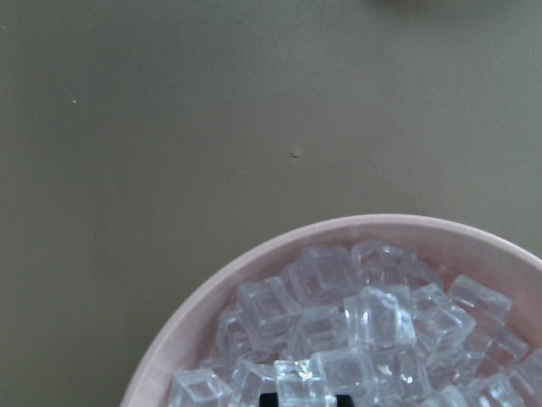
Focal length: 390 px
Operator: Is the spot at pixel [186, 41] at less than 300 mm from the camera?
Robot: Yes
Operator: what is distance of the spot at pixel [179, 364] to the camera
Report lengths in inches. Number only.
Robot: 6.7
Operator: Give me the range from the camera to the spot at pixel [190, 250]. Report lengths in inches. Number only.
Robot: 9.4
